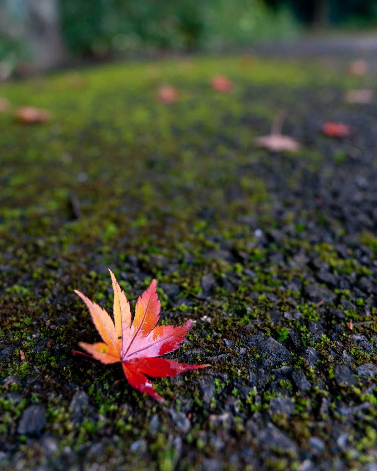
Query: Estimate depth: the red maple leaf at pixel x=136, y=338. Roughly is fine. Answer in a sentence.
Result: From the viewpoint of this photo, the red maple leaf at pixel x=136, y=338 is 7 inches away.
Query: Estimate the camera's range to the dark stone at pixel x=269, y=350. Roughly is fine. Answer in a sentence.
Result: The photo places the dark stone at pixel x=269, y=350 at a depth of 7 inches.
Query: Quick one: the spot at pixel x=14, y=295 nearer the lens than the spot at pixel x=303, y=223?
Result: yes
